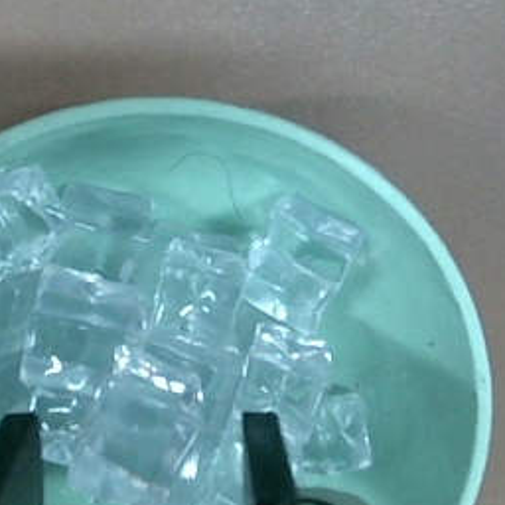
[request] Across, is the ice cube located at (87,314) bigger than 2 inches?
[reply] nope
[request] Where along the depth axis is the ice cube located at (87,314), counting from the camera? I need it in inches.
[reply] roughly 7.0 inches
